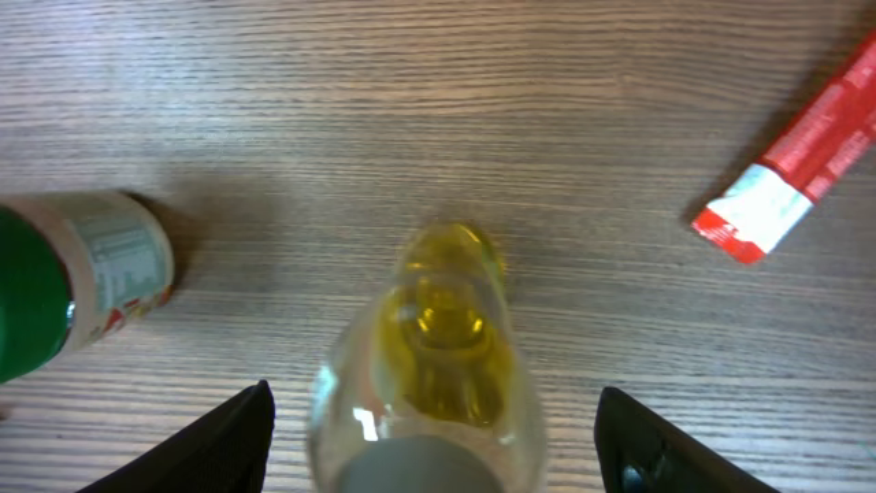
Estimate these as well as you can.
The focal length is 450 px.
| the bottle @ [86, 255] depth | 16.4cm |
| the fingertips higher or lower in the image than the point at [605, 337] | lower |
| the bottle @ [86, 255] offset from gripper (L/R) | 13.0cm left |
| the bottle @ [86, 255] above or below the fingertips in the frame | above |
